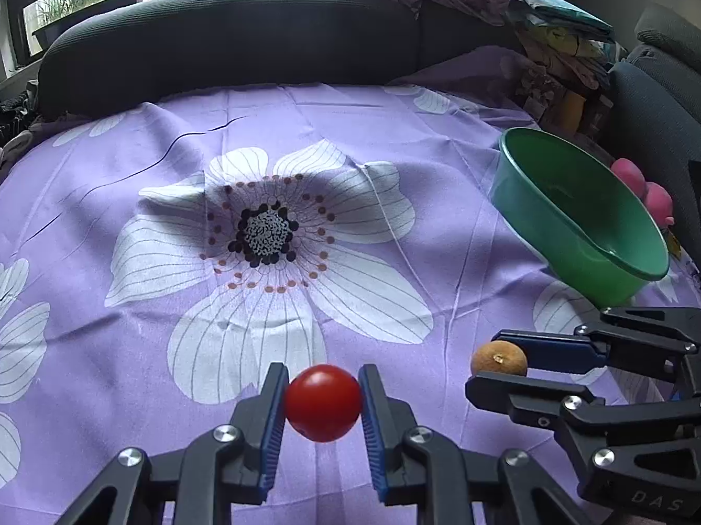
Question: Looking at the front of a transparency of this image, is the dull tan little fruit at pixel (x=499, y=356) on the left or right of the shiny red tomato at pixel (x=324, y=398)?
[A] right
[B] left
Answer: [A]

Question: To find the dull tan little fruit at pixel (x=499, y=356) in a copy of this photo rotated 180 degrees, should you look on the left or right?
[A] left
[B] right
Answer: [A]

